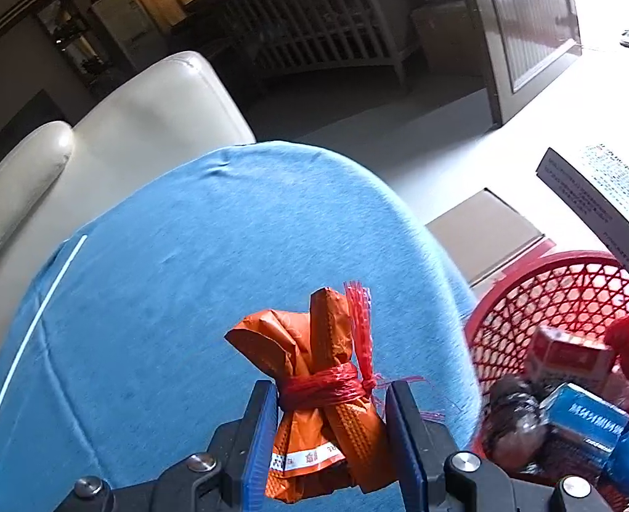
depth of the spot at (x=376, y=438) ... 4.1 inches
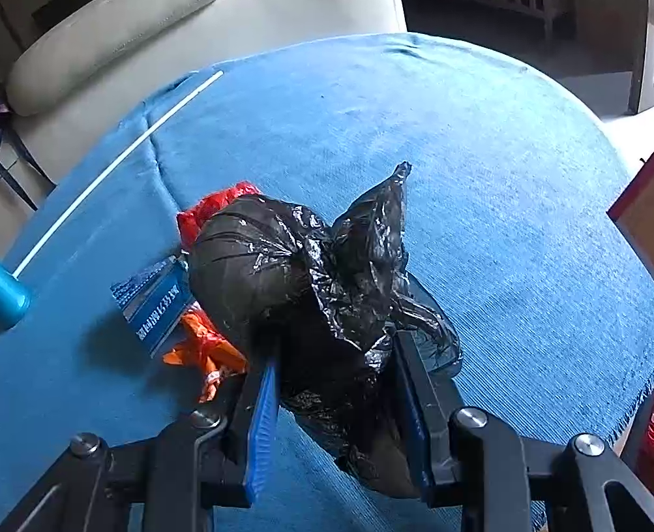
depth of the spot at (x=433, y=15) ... 79.7 inches
